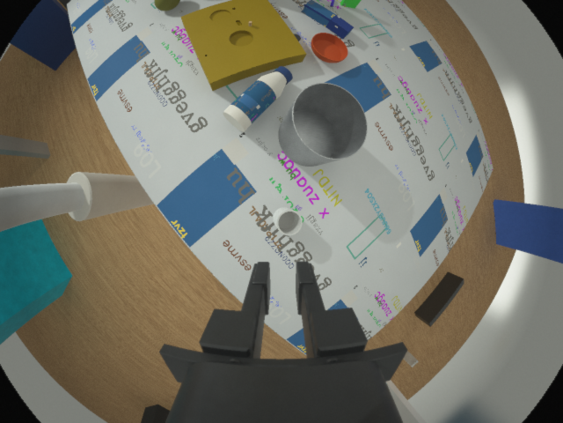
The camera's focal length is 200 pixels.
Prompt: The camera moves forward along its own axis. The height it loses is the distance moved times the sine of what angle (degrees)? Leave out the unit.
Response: 77

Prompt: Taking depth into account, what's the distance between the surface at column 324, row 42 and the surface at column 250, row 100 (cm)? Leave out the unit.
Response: 21.8

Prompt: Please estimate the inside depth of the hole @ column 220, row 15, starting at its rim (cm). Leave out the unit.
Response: 0.4

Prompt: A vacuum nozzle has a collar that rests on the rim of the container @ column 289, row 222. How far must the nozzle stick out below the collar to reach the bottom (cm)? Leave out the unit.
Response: 3.6

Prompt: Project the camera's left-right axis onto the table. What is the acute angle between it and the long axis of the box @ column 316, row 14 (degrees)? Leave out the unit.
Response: 36

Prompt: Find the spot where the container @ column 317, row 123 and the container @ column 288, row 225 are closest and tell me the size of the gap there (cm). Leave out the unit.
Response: 7.0

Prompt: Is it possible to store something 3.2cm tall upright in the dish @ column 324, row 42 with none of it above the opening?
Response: Nope.

